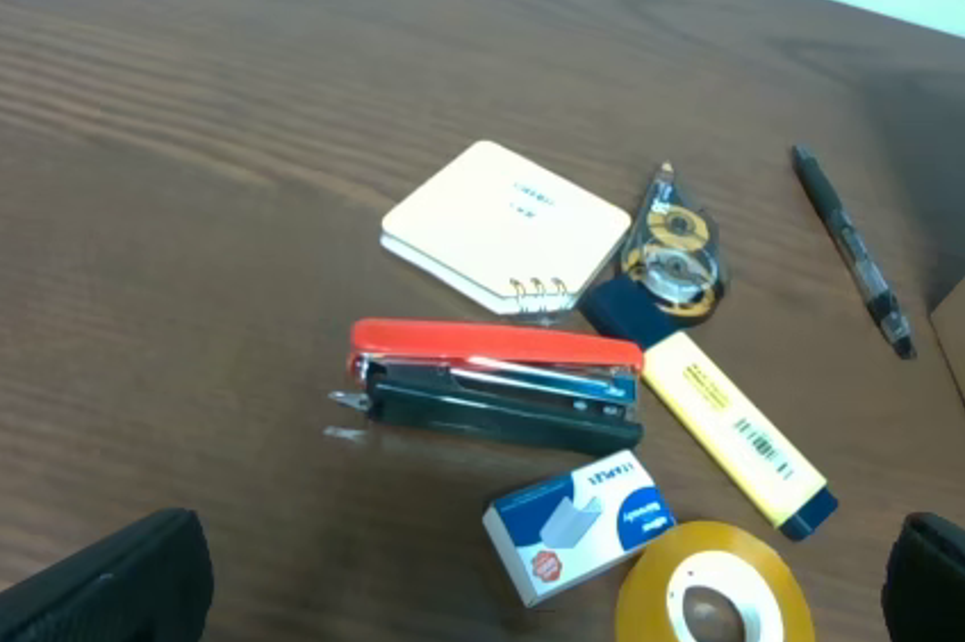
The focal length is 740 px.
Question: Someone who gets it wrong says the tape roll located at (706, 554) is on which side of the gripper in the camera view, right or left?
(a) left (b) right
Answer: (a) left

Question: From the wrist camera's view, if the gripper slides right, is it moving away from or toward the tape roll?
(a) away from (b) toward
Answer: (b) toward

